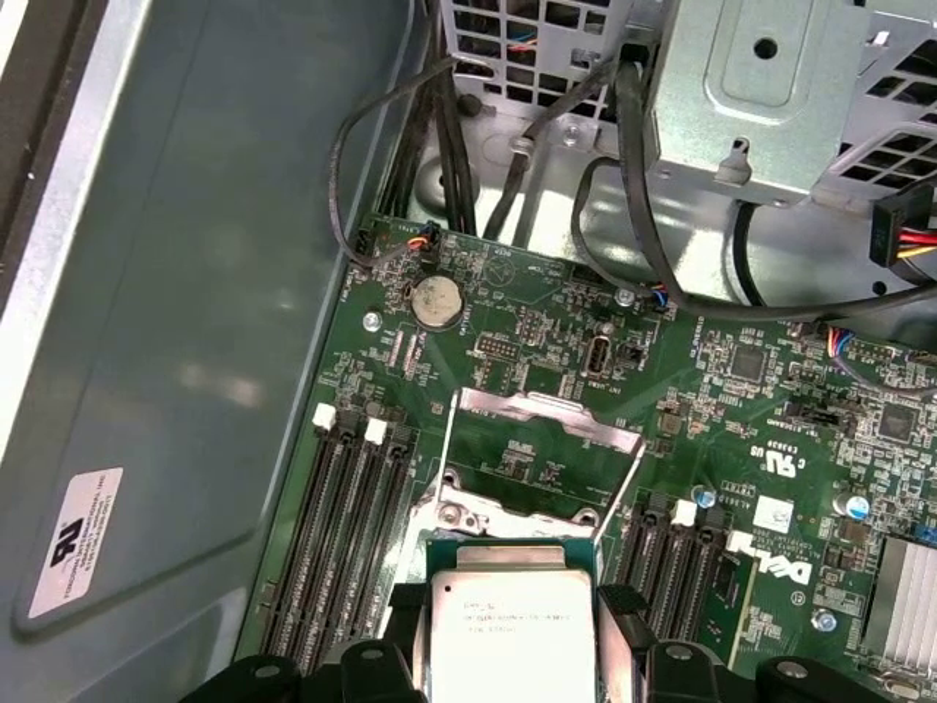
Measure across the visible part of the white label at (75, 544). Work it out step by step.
Real size ≈ 3.0 cm
Edges: (55, 609), (100, 470)
Size in pixels = √((100 - 55)² + (609 - 470)²) = 146 px
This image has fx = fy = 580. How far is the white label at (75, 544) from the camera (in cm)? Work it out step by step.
Distance from the camera = focal length · real size / size in pixels = 580 · 3.0 / 146 = 11.9 cm
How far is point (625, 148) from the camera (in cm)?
16.0
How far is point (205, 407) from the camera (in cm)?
16.3
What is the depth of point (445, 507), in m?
0.219
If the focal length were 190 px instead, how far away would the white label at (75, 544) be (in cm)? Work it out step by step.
Distance from the camera = focal length · real size / size in pixels = 190 · 3.0 / 146 = 3.9 cm
